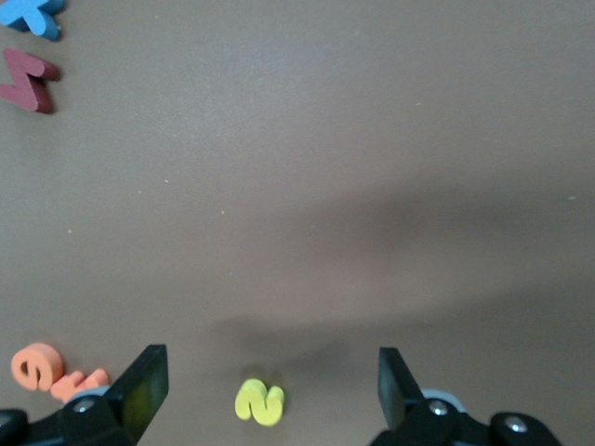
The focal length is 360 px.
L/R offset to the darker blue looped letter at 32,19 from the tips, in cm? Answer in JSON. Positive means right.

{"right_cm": -10.9}

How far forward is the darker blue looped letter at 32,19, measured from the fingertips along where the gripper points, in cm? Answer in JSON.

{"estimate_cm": 1.5}

